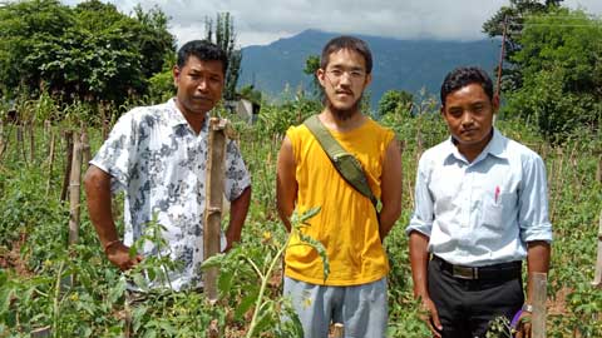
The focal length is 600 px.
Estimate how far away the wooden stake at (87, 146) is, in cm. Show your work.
Opposite edges: (84, 128), (88, 167)
Physical size ≈ 25.0 cm
Apparent size = sqrt((88 - 84)^2 + (167 - 128)^2) = 39 px
Depth = focal length * physical size / apparent size = 600 * 25.0 / 39 = 384.6 cm
